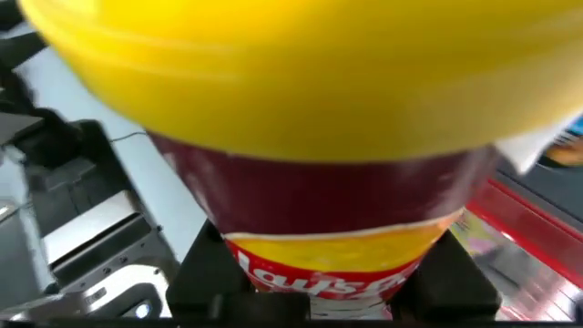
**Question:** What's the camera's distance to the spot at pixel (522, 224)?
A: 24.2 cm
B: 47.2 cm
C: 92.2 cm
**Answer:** A

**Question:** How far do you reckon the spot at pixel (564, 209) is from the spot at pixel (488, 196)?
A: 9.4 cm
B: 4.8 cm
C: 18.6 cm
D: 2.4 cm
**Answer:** B

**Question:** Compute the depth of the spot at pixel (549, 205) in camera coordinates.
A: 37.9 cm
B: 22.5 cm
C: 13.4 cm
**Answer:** B

